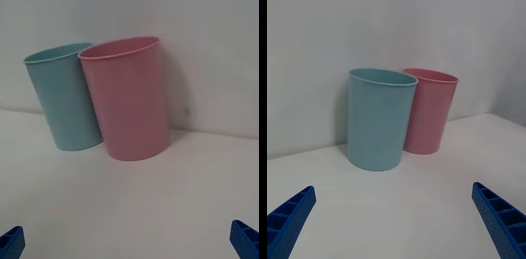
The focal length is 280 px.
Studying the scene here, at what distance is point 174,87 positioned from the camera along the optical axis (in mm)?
634

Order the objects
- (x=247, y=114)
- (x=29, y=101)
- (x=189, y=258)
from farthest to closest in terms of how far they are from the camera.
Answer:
(x=29, y=101) → (x=247, y=114) → (x=189, y=258)

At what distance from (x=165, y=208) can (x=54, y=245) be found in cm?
18.3

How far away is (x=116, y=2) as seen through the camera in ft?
2.008

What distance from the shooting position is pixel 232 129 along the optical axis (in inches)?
23.81

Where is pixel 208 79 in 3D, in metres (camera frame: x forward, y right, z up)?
(0.583, 0.162, 0.101)

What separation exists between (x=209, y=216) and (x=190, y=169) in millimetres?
128

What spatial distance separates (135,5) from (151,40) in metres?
0.084

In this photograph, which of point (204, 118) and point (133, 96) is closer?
point (133, 96)

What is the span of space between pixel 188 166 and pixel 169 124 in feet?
0.578

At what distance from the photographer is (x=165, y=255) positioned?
36.0 cm

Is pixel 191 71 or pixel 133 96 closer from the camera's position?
pixel 133 96

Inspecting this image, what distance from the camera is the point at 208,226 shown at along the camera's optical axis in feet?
1.288

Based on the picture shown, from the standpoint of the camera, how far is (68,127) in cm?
64.0

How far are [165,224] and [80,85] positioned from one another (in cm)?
34.6

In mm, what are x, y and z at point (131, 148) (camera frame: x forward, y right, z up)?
(575, 4, -39)

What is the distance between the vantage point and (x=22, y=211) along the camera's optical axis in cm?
49.9

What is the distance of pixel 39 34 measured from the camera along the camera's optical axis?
30.80 inches

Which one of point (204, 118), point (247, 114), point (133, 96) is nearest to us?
point (133, 96)

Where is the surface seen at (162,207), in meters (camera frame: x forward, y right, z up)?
(0.444, 0.053, -0.127)

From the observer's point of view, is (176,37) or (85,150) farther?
(85,150)

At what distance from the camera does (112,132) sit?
22.45 inches

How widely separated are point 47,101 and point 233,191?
425mm
